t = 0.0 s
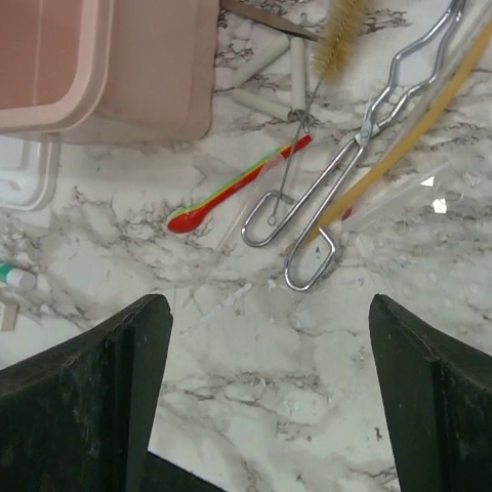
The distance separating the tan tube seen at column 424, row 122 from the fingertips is 19.7 cm.
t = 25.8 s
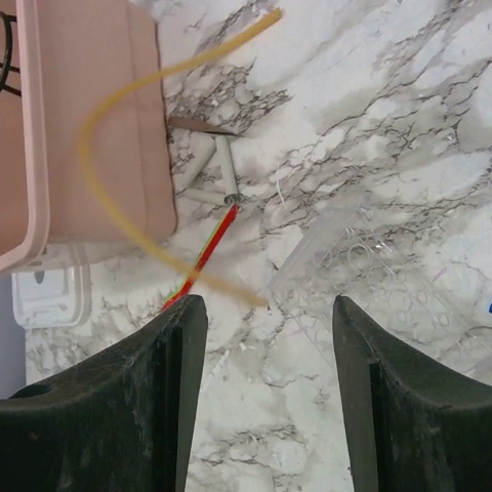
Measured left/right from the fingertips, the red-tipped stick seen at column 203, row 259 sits 6.8 cm to the left.
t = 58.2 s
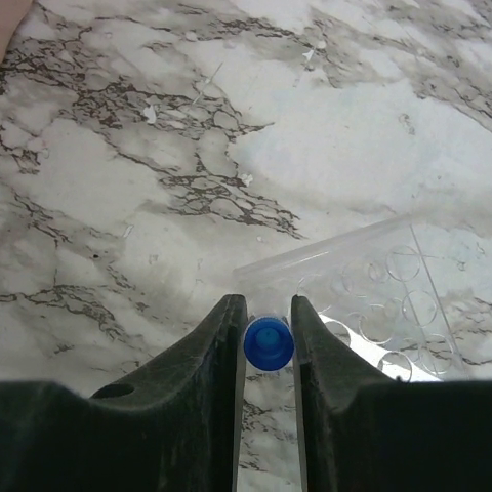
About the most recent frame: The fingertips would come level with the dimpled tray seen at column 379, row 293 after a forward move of 3.7 cm.
